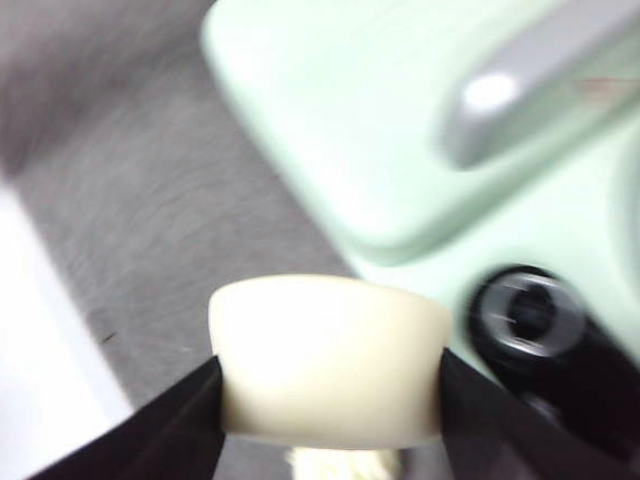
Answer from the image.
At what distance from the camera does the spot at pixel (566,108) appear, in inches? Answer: ~8.2 in
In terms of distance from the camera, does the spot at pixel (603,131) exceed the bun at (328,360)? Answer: Yes
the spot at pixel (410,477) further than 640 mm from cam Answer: No
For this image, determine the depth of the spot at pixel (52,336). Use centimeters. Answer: ~30.9 cm
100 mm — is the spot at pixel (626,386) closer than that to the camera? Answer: No
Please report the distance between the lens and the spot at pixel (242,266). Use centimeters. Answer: ~30.4 cm
